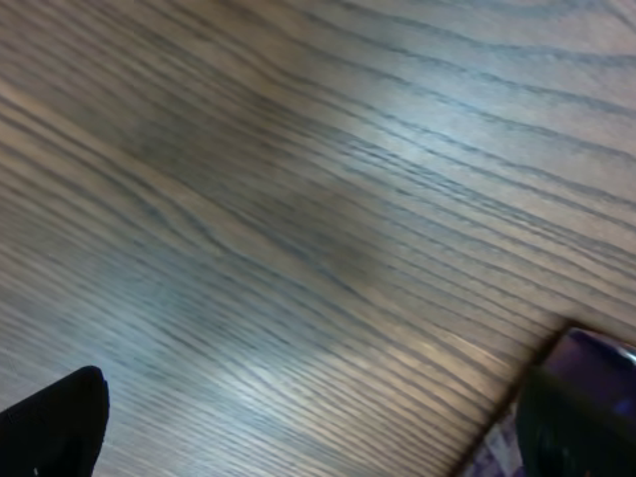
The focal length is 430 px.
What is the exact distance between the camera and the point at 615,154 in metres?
0.155

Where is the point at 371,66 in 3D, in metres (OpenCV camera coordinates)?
(0.018, -0.057, 0.143)

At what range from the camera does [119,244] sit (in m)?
0.159

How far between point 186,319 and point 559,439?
0.131 meters

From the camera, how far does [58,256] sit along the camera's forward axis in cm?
15.9

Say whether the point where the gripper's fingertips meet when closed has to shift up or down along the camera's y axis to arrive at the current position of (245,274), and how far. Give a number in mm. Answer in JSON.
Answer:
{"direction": "up", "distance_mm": 20}

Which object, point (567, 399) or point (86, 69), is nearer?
point (567, 399)

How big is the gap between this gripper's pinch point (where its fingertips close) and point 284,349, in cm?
8.0

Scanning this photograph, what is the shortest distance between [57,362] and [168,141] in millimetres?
104

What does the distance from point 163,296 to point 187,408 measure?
0.053 metres

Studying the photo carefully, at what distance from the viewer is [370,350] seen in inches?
6.90

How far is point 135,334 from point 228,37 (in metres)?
0.117

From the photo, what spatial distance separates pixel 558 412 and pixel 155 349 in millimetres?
144

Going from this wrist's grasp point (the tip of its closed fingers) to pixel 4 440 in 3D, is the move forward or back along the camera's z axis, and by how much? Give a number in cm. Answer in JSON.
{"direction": "back", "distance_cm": 3.2}

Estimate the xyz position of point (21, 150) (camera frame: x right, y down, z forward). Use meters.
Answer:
(-0.104, -0.031, 0.147)

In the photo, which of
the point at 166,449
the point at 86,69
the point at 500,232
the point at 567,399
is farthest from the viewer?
the point at 166,449

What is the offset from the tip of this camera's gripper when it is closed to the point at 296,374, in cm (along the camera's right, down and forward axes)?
(-0.5, 2.2, 8.2)

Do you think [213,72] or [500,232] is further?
[500,232]

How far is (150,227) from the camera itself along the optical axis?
0.515ft

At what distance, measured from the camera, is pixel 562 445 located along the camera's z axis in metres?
0.081

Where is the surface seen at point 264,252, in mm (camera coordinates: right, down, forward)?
(-20, 5, 161)

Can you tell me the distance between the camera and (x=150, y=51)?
139 millimetres

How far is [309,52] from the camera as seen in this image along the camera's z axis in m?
0.141

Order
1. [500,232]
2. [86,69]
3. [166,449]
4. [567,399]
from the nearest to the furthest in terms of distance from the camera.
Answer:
[567,399]
[86,69]
[500,232]
[166,449]

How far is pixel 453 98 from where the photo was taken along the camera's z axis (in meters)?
0.147

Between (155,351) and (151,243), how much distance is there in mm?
47
